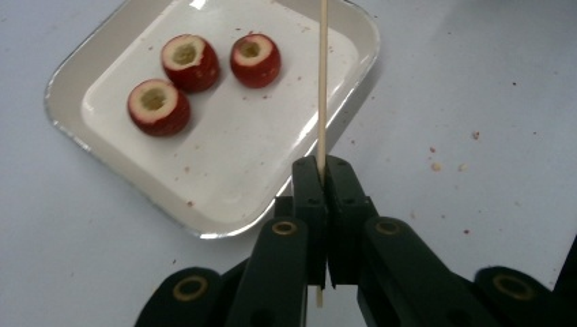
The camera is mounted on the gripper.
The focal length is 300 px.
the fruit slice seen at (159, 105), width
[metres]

0.031m

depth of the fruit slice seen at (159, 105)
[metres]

0.158m

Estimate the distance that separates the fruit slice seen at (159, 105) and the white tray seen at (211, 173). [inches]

1.8in

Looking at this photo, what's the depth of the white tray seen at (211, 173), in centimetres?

15.8cm

